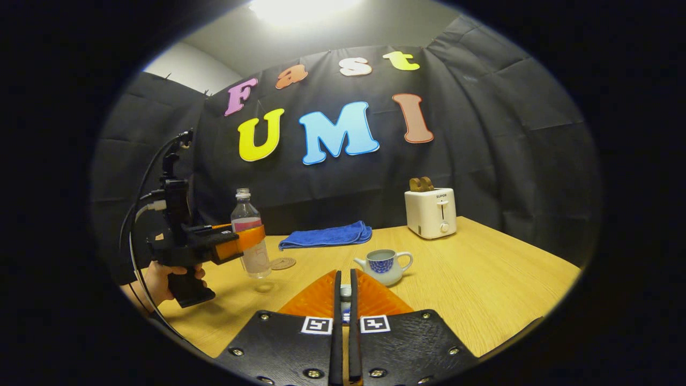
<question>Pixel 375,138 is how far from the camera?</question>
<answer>It's roughly 70.2 centimetres from the lens.</answer>
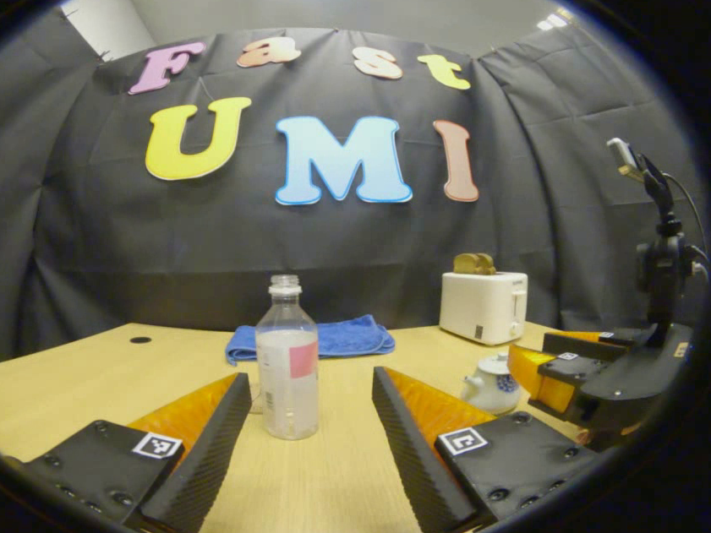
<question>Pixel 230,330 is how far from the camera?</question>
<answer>It's roughly 65.2 centimetres from the lens.</answer>
